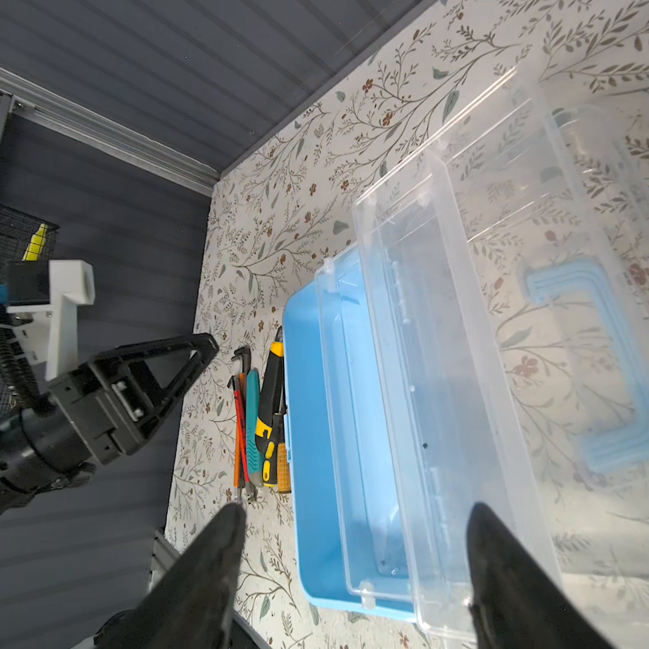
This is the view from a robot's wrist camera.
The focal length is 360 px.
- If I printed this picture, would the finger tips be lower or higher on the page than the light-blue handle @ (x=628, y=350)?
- lower
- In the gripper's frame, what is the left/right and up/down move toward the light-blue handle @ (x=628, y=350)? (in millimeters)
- 178 millimeters right, then 36 millimeters down
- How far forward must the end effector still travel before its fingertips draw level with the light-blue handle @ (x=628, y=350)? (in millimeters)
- about 137 millimeters
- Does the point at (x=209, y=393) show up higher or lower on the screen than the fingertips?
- higher
